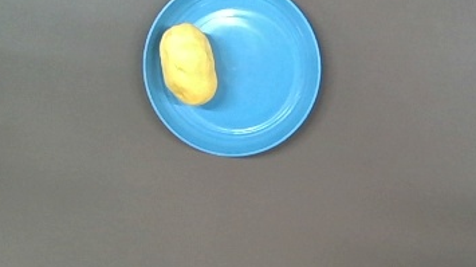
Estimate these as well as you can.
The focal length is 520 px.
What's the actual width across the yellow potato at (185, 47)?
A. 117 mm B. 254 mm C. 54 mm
C. 54 mm
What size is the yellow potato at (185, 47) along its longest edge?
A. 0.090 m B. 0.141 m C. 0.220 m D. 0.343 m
A. 0.090 m
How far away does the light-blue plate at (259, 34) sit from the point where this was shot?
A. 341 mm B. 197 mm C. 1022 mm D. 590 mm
D. 590 mm
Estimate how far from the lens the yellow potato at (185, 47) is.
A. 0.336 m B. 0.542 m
B. 0.542 m
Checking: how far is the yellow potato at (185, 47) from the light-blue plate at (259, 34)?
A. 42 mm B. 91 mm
B. 91 mm
